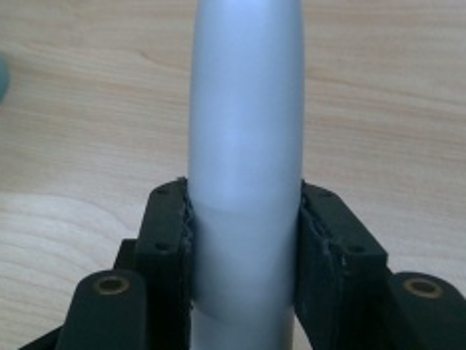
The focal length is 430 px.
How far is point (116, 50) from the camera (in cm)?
27.2
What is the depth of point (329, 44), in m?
0.253
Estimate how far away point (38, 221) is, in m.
0.242
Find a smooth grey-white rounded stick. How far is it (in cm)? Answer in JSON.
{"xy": [245, 124], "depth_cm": 8.3}
